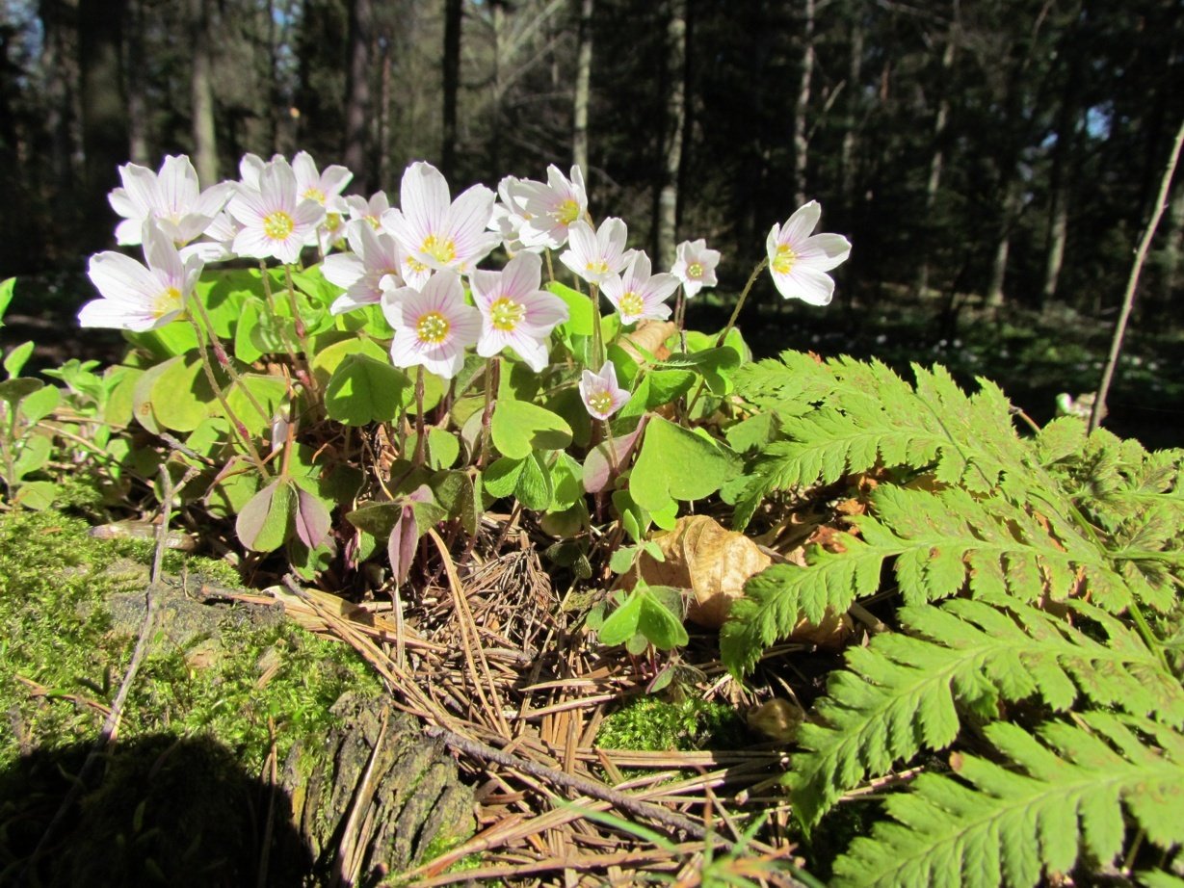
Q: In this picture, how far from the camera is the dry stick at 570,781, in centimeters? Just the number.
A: 14.7
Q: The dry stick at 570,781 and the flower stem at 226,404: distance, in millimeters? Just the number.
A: 110
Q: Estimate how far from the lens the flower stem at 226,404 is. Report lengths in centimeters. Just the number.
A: 18.3
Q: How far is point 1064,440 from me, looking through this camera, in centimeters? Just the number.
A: 19.7
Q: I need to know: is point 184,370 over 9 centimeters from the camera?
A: Yep
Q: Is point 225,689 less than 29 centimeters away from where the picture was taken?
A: Yep
